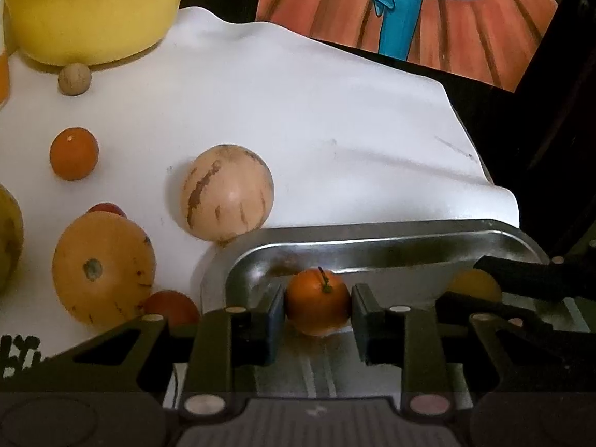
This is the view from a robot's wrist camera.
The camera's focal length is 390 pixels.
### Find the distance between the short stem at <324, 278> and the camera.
14 cm

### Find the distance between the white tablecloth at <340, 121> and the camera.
32 cm

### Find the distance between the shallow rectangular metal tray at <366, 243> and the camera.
20 cm

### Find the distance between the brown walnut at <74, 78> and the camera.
25 cm

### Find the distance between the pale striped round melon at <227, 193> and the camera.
18 cm

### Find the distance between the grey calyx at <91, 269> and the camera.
13 cm

